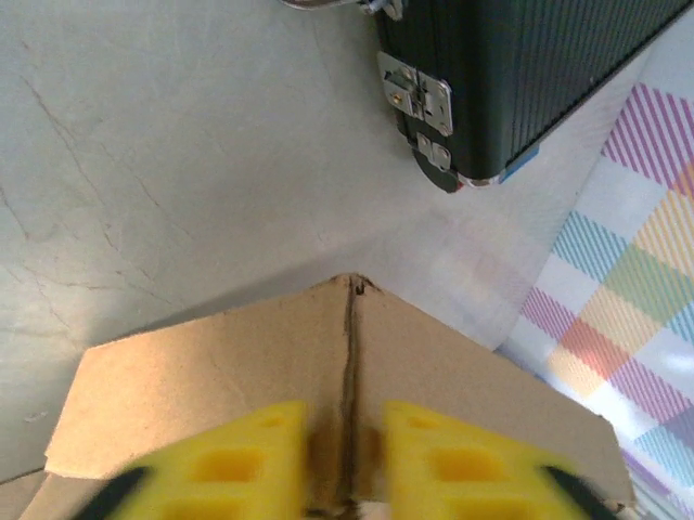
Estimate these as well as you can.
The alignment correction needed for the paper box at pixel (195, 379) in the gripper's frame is 4.9 cm to the left and 2.5 cm down.
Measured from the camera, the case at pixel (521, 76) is 15.5 cm away.
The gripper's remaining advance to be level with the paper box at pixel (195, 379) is 4.1 cm.
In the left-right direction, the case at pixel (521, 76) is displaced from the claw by 6.6 cm to the right.
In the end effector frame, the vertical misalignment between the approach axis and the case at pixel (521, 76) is 6.5 cm up.
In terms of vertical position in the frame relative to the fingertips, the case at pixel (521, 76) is further up.
